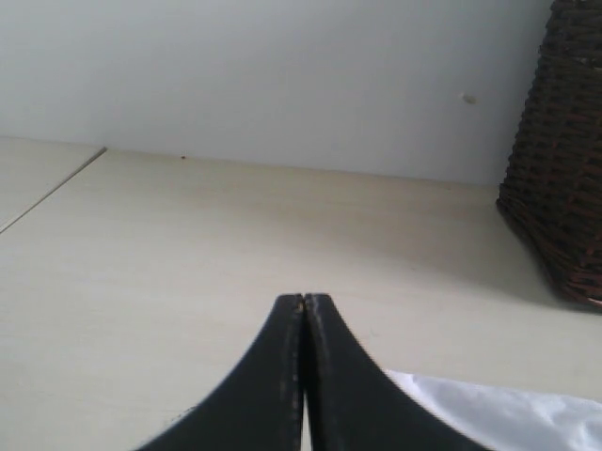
How far is the spot at pixel column 111, row 161 from where the picture was taken (metres)? Number only. -> 0.695
How far is the spot at pixel column 100, row 41 from where the picture was taken (metres)? Number only. -> 0.654
How far is the spot at pixel column 391, row 364 from where the picture was taken (metres)? Number only. -> 0.375
How far is the spot at pixel column 180, row 74 from where the picture was taken (metres)? Number only. -> 0.662
How far is the spot at pixel column 117, row 212 from where the picture was taken (metres)? Number only. -> 0.563
